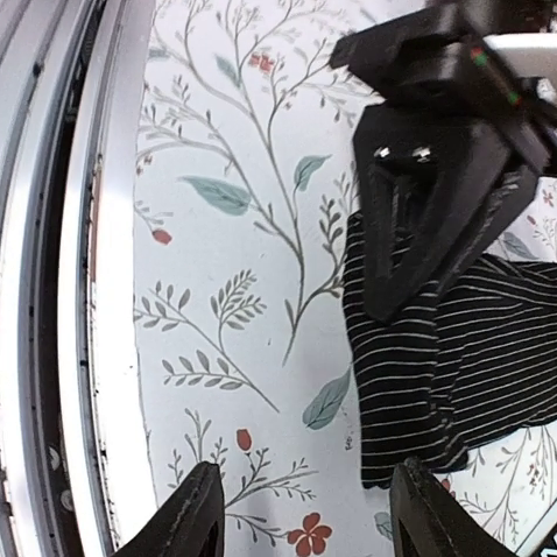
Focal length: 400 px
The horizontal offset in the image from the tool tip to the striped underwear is 11.7 centimeters to the right.
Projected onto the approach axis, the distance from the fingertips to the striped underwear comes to 8.8 centimeters.
